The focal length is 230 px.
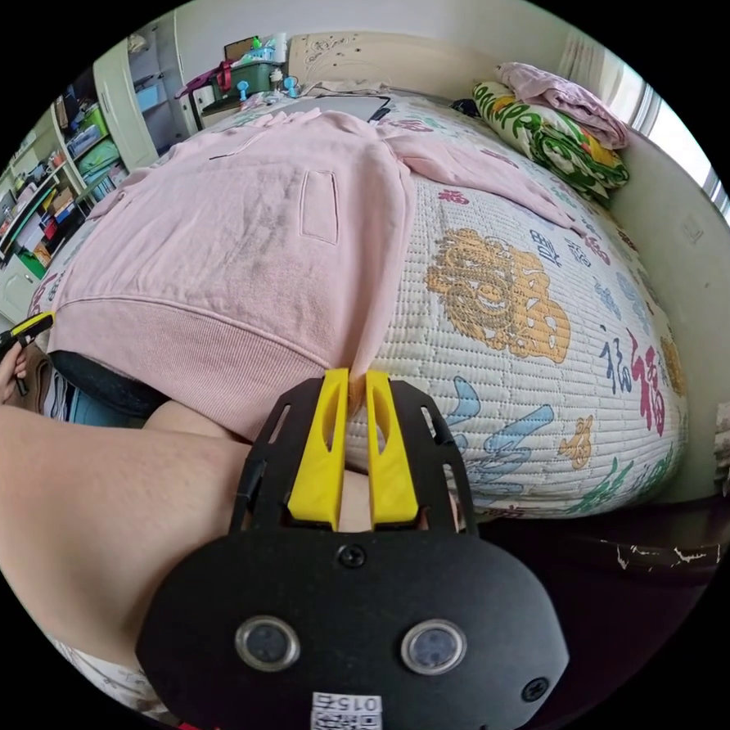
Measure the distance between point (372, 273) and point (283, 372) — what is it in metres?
0.12

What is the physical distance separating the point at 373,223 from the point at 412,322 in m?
0.12

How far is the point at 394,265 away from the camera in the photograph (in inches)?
7.74

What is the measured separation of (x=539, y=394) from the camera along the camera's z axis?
0.19 meters

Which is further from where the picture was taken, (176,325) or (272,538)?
(176,325)

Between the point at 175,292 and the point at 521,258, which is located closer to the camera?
the point at 175,292

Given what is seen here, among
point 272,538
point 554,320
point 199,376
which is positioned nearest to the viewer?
point 272,538

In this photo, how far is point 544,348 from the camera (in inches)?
8.18

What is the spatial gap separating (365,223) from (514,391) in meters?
0.22

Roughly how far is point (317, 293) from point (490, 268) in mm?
202

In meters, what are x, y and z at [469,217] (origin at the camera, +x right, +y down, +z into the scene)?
(0.150, -0.212, 0.274)

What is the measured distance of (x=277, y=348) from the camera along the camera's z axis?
0.17m

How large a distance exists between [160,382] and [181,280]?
0.10 m

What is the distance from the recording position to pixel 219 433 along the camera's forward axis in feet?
0.50

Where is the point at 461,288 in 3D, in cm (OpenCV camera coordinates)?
(9.8, -7.9, 21.8)

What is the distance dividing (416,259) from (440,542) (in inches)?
9.78

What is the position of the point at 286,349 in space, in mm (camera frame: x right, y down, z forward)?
(-61, -12, 173)

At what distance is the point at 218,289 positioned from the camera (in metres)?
0.17

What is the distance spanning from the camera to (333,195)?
0.23 meters

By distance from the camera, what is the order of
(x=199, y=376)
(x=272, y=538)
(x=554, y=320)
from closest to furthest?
(x=272, y=538) < (x=199, y=376) < (x=554, y=320)

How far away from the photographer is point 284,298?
0.582 feet

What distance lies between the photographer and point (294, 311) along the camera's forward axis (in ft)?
0.58
